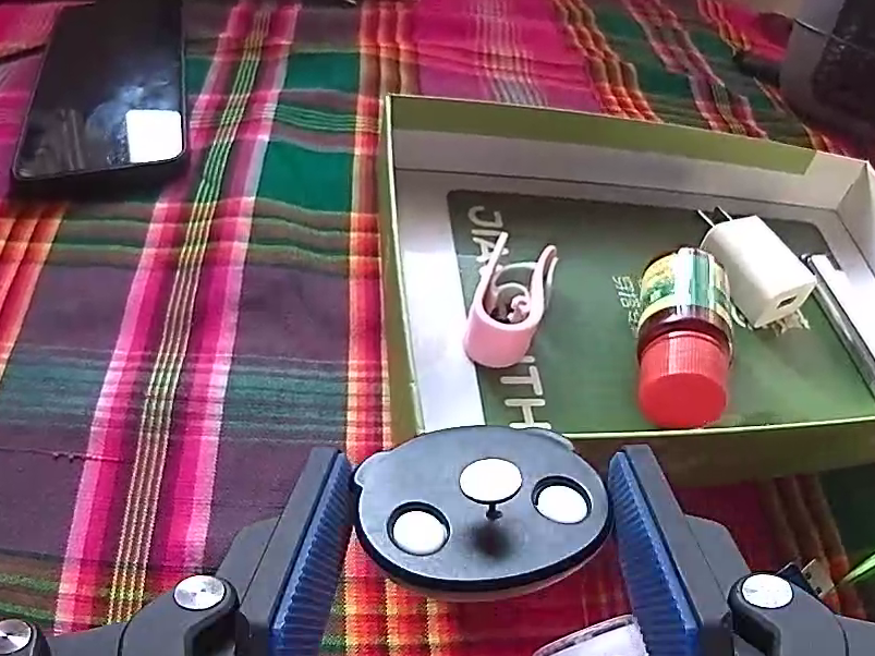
1. Not the length, the width: how wide is the black round disc at [479, 510], in centimeters? Leave out the unit.
4.3
2. Is the green-rimmed box at [614, 191] nearer to the camera than the white charger plug at [770, 283], or the other way round?
white charger plug
3. The phone at [105, 121] and the black round disc at [479, 510]: which one is nearer to the camera?
black round disc
